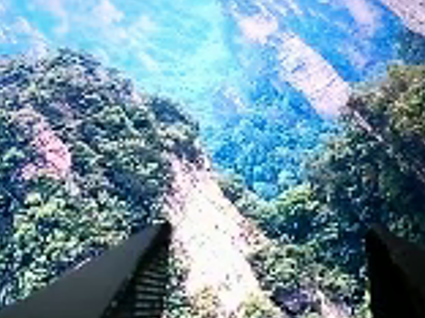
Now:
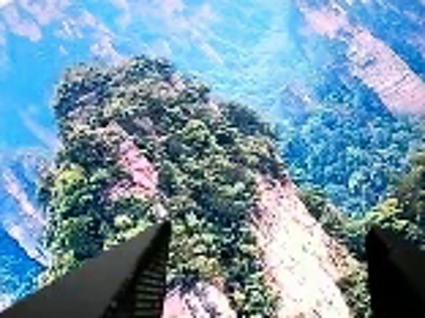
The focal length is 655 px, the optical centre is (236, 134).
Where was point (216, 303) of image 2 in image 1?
hidden
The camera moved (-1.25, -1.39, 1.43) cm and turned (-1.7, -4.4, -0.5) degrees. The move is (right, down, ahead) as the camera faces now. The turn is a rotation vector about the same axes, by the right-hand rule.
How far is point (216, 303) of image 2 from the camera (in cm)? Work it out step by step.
Match in image 1: hidden, so can't triangulate
Estimated depth ~ 17.5 cm
